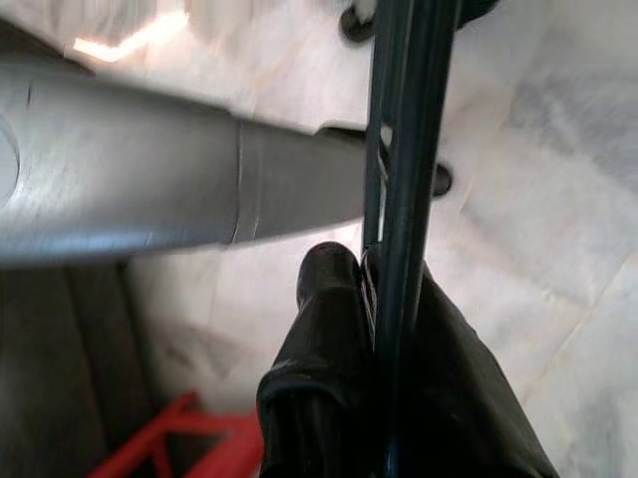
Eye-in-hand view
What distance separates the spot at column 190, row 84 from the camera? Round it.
The spot at column 190, row 84 is at a depth of 34 inches.
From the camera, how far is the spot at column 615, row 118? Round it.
From the lens, the spot at column 615, row 118 is about 23 inches away.
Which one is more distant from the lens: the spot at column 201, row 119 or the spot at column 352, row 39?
Comparing the spot at column 352, row 39 and the spot at column 201, row 119, the more distant object is the spot at column 352, row 39.
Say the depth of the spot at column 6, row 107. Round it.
The spot at column 6, row 107 is at a depth of 6 inches.
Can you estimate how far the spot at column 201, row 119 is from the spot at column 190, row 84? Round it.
The direct distance between the spot at column 190, row 84 and the spot at column 201, row 119 works out to 30 inches.
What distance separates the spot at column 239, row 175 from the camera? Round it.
The spot at column 239, row 175 has a depth from the camera of 8 inches.
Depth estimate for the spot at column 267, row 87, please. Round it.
By my estimate, the spot at column 267, row 87 is 31 inches from the camera.
